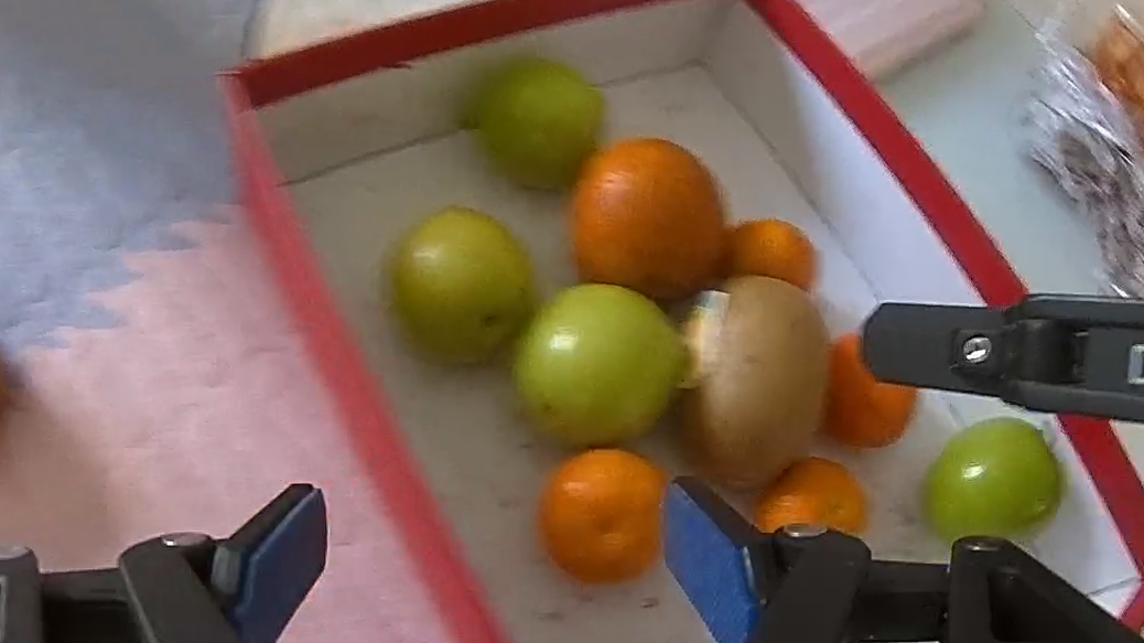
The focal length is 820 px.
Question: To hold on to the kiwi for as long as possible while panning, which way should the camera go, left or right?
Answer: Right

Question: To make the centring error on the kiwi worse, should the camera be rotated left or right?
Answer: Left

